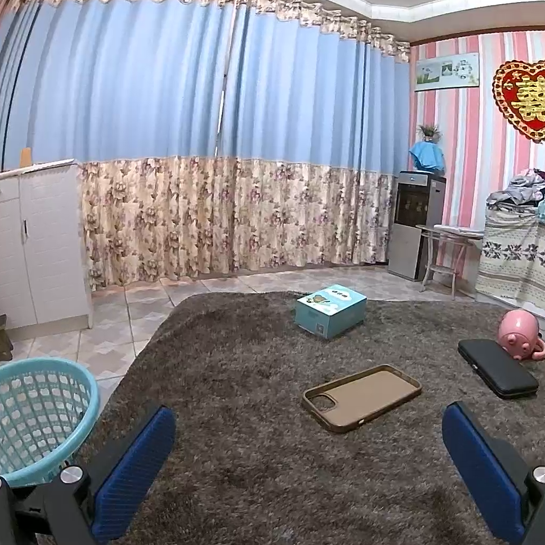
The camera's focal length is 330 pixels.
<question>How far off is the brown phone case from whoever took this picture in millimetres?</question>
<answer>386 millimeters or so.</answer>
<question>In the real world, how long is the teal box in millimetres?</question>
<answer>It comes to about 128 millimeters.</answer>
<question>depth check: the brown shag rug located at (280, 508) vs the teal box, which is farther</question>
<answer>The teal box, I'd say.</answer>
